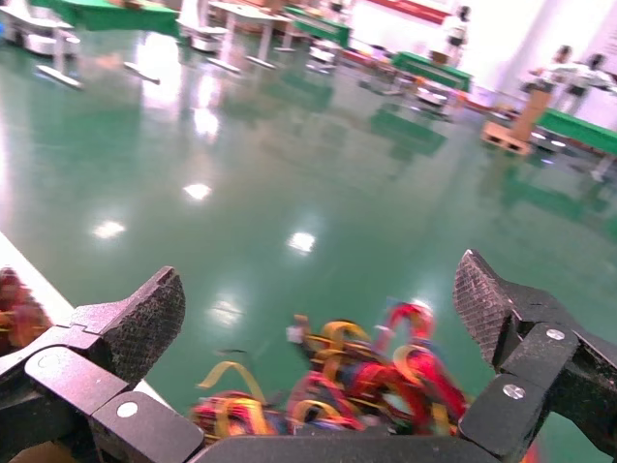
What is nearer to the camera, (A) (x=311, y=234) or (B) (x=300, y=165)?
(A) (x=311, y=234)

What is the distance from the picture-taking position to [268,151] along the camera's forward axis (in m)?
3.064

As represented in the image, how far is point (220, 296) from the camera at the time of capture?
175.5 cm

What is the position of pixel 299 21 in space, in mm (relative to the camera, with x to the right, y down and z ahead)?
(-125, -2867, 5787)

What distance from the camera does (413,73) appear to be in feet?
18.985

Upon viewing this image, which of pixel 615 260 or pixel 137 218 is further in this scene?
pixel 615 260

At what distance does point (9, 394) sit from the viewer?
0.273 feet

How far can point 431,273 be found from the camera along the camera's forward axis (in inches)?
91.48

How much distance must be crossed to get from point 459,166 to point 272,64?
8.512 ft

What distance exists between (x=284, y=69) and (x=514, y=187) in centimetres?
290.4

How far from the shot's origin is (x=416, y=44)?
233.75 inches

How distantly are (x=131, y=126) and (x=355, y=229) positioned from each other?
5.441 ft

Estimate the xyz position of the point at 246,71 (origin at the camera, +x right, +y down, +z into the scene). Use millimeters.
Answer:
(-683, -1756, 4614)

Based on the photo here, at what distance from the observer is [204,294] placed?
68.29 inches

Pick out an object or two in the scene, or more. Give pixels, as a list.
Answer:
- wires (358, 378)

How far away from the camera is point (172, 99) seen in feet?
11.117

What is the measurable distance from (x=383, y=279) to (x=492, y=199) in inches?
68.78

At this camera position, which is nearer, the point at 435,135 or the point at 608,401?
the point at 608,401
